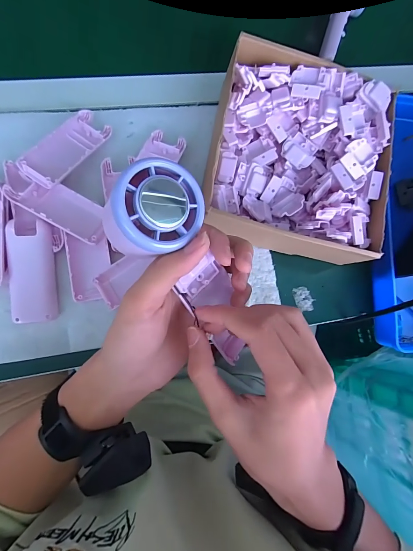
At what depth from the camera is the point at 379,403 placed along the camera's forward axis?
42.9 cm

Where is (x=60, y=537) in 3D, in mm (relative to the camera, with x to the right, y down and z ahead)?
(-104, 187, 214)

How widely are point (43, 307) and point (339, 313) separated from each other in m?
0.344

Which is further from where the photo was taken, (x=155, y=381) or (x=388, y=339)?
(x=388, y=339)

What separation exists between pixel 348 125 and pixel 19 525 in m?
0.486

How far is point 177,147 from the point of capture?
1.136 feet

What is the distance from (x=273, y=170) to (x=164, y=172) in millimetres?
209

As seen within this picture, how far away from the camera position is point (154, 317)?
0.195 m

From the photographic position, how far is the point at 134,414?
42.8cm

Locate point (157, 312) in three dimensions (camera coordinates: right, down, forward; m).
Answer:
(-0.032, 0.024, 0.196)

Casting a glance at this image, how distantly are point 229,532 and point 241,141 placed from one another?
14.36 inches

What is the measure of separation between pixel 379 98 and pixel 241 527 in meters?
0.432

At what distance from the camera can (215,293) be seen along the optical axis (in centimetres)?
23.8

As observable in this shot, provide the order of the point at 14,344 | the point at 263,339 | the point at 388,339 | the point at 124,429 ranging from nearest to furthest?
the point at 263,339 < the point at 124,429 < the point at 14,344 < the point at 388,339

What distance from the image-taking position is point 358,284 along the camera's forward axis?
39.1 centimetres

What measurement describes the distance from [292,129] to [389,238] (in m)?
0.172

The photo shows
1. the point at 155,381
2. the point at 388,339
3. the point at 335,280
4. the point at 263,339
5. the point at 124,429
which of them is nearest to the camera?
the point at 263,339

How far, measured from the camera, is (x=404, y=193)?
0.390 metres

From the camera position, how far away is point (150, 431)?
1.395ft

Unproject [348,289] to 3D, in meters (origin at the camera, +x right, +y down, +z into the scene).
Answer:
(0.184, 0.018, 0.388)

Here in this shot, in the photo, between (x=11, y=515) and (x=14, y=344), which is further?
(x=14, y=344)

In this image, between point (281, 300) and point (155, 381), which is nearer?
point (155, 381)

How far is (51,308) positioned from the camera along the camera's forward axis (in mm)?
312
